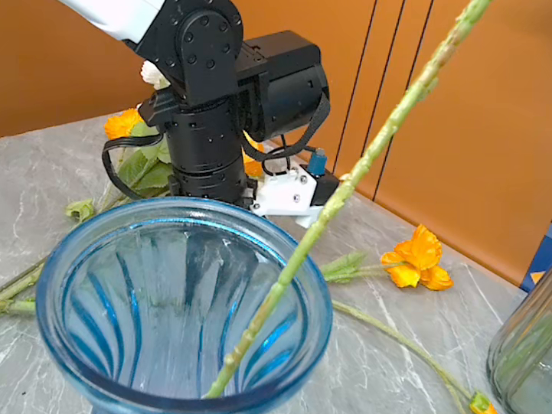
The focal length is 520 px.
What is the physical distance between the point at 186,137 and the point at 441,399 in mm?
301

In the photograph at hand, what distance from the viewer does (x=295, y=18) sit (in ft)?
2.476

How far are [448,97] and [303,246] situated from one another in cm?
51.5

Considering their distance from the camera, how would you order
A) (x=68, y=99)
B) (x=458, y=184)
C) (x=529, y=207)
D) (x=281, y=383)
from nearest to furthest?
(x=281, y=383) → (x=529, y=207) → (x=458, y=184) → (x=68, y=99)

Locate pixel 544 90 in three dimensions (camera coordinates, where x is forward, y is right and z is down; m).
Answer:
(0.581, 0.287, -0.120)

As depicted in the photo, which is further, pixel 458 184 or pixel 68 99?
pixel 68 99

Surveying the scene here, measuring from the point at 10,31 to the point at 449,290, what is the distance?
2.113 ft

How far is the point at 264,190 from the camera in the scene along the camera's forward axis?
0.482 m

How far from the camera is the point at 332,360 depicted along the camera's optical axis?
47.6 centimetres

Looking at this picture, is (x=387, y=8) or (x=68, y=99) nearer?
(x=387, y=8)

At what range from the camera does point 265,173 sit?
487mm

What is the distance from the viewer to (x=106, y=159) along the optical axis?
2.197 ft

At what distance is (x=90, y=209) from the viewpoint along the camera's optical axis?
56.6 cm

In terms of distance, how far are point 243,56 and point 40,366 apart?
0.910ft

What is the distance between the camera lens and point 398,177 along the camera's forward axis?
72.7cm

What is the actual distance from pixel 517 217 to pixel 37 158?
599 millimetres

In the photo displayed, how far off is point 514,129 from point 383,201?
19.8cm

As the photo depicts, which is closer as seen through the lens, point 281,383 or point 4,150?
point 281,383

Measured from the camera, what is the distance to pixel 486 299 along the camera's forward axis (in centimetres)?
59.6

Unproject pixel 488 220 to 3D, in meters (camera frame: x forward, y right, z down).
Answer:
(0.666, 0.257, 0.011)

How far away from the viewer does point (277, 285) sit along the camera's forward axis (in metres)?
0.194

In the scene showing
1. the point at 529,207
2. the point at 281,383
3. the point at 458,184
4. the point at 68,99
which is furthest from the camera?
the point at 68,99

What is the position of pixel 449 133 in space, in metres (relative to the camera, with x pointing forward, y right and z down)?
(0.663, 0.212, -0.089)
